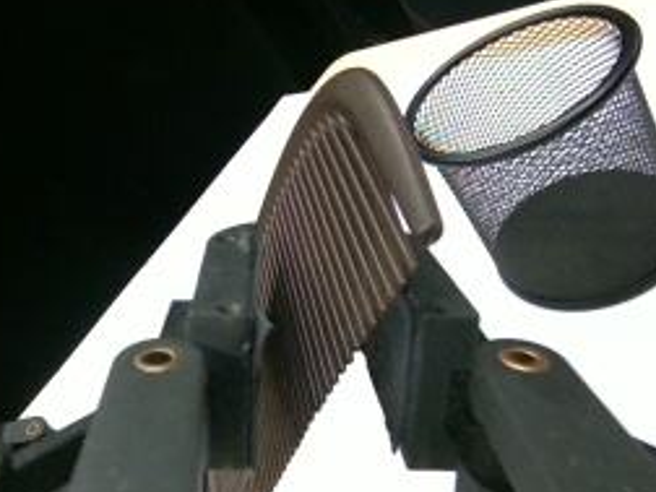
How much distance lies between point <449, 222> and point <225, 1>, point to point (centimetres)? Use a full sentence. Answer: Between point <449, 222> and point <225, 1>, the distance is 127.8 centimeters.
How much distance lies between point <579, 191> and point <105, 29>, point to point (centimetres)? Use a full sentence. Answer: Between point <579, 191> and point <105, 29>, the distance is 122.7 centimeters.
How much distance lies between point <102, 95> and point <37, 344>, point to point (centimetres)? Use a full sentence. Answer: Between point <102, 95> and point <37, 344>, the distance is 57.0 centimeters.
What's the camera's distance to point <102, 95> (centimetres)? Use a full sentence. Answer: In camera coordinates, point <102, 95> has a depth of 121.0 centimeters.
Tell me the distance between the camera and point <37, 344>. I need it in centimetres. Use a full sentence. Answer: Point <37, 344> has a depth from the camera of 116.9 centimeters.
What's the camera's distance to point <105, 29> (centimetres)? Use a full sentence. Answer: Along the camera's viewing axis, point <105, 29> is 119.4 centimeters out.
Looking from the camera, how much further away is point <449, 222> than point <615, 201> (centimetres)? Use a full sentence. Answer: Point <449, 222> sits deeper in the scene than point <615, 201>, by 11.8 centimeters.
